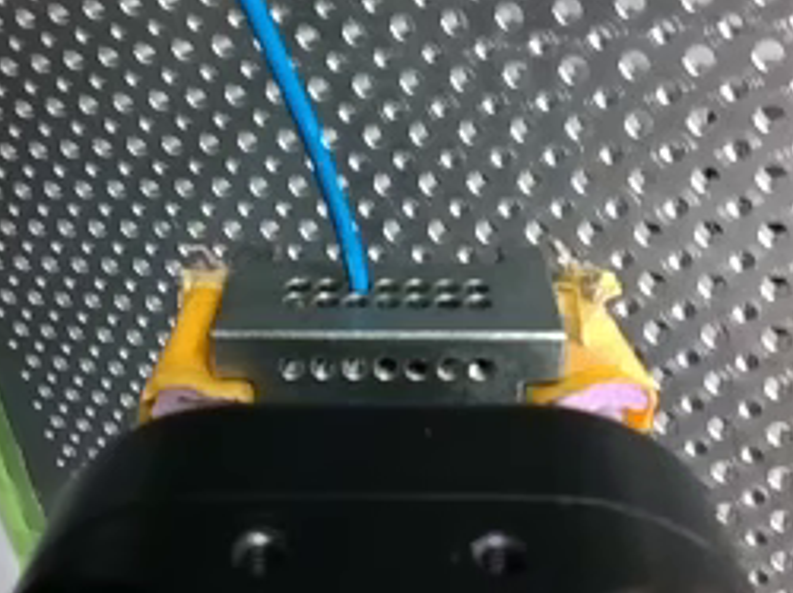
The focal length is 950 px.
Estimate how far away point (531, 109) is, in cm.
33.1
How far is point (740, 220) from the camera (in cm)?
31.6
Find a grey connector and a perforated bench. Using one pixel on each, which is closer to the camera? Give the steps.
Grey connector: at (382, 340), depth ≈ 11.2 cm
Perforated bench: at (747, 96), depth ≈ 29.8 cm
Compare the depths: 11.2 < 29.8
Answer: grey connector
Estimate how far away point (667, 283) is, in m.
0.338
